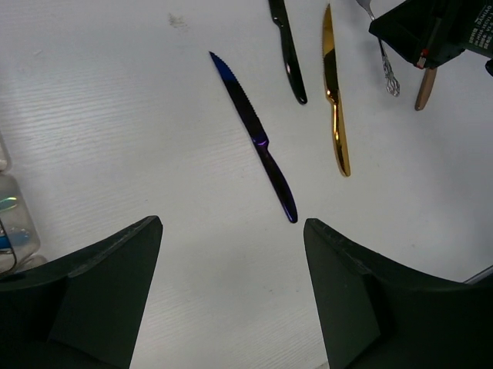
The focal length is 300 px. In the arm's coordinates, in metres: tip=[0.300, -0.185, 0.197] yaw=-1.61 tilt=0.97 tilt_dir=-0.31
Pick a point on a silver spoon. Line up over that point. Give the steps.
Silver spoon: at (393, 84)
Going straight down, the gripper lands at: (176, 210)
Offset right in the image ≈ 0.286 m
Offset up in the image ≈ 0.170 m
Image right, in the arm's axes = (cos(yaw), sin(yaw)) = (cos(-1.61), sin(-1.61)) = (-0.039, -0.999)
Image up, in the arm's axes = (-sin(yaw), cos(yaw)) = (0.999, -0.039)
Move = offset right × image right + offset up × image up = 0.286 × (-0.039, -0.999) + 0.170 × (0.999, -0.039) = (0.159, -0.292) m
New position = tip + move = (0.300, -0.185) + (0.159, -0.292) = (0.459, -0.477) m
Distance to move = √(0.159² + (-0.292)²) = 0.332 m
Lined up before moving (within 0.02 m)? 0.332 ≥ 0.02, so no
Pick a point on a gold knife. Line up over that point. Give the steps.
Gold knife: at (333, 94)
Going straight down, the gripper lands at: (176, 210)
Offset right in the image ≈ 0.189 m
Offset up in the image ≈ 0.143 m
Image right, in the arm's axes = (cos(yaw), sin(yaw)) = (cos(-1.61), sin(-1.61)) = (-0.039, -0.999)
Image up, in the arm's axes = (-sin(yaw), cos(yaw)) = (0.999, -0.039)
Move = offset right × image right + offset up × image up = 0.189 × (-0.039, -0.999) + 0.143 × (0.999, -0.039) = (0.135, -0.194) m
New position = tip + move = (0.300, -0.185) + (0.135, -0.194) = (0.435, -0.379) m
Distance to move = √(0.135² + (-0.194)²) = 0.236 m
Lined up before moving (within 0.02 m)? 0.236 ≥ 0.02, so no
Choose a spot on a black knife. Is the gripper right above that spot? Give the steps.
Black knife: at (252, 123)
Going straight down, the gripper lands at: (176, 210)
Offset right in the image ≈ 0.081 m
Offset up in the image ≈ 0.097 m
Image right, in the arm's axes = (cos(yaw), sin(yaw)) = (cos(-1.61), sin(-1.61)) = (-0.039, -0.999)
Image up, in the arm's axes = (-sin(yaw), cos(yaw)) = (0.999, -0.039)
Move = offset right × image right + offset up × image up = 0.081 × (-0.039, -0.999) + 0.097 × (0.999, -0.039) = (0.094, -0.085) m
New position = tip + move = (0.300, -0.185) + (0.094, -0.085) = (0.394, -0.270) m
Distance to move = √(0.094² + (-0.085)²) = 0.127 m
Lined up (within 0.02 m)? 0.127 ≥ 0.02, so no
